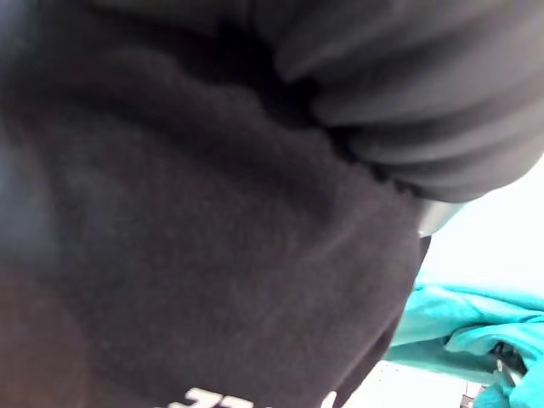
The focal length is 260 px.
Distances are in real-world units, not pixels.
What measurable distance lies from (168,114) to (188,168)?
0.013 m

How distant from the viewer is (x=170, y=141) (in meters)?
0.064

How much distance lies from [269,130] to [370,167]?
0.102 feet

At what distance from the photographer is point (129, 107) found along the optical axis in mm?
61

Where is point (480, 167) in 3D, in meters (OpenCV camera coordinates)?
(0.053, -0.012, 0.067)

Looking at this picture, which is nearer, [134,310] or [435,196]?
[134,310]

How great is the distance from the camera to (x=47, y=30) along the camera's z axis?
5.3cm

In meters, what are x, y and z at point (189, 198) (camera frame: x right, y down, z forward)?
(-0.023, -0.004, 0.065)

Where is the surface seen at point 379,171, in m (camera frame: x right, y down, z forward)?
(0.030, -0.012, 0.076)

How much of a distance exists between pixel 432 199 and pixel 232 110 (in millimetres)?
71

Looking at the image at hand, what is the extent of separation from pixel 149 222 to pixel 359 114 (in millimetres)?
57

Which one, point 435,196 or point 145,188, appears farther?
point 435,196

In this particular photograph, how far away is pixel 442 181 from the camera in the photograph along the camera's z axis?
0.073m

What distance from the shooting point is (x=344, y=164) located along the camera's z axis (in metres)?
0.070

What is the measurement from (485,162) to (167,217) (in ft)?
0.268

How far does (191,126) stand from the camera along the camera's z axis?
0.063m

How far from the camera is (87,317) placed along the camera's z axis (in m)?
0.060

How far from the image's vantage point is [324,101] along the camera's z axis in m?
0.063

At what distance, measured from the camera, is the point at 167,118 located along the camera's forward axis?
0.062 m

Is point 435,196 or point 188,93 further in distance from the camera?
point 435,196

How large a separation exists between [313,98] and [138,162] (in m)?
0.045
